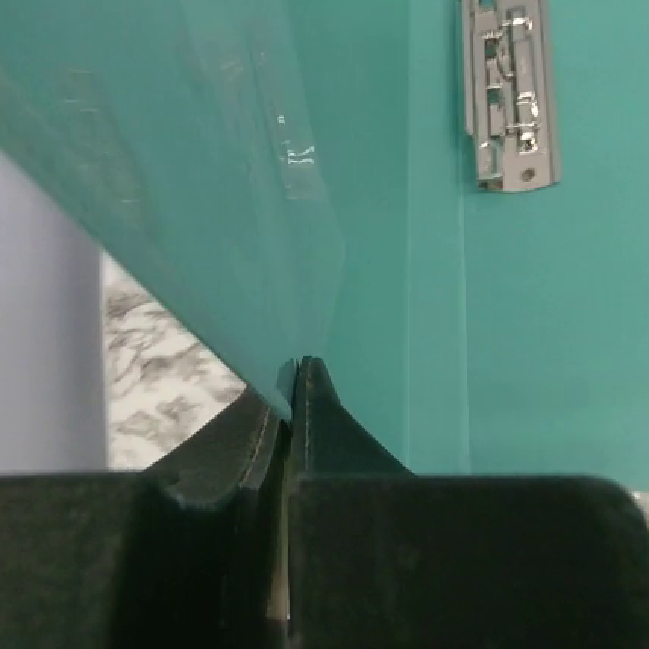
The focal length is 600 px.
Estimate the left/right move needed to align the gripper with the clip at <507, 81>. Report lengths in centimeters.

Best guess: 7.1 cm right.

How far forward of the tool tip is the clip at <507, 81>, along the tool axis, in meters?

It's 0.112 m.

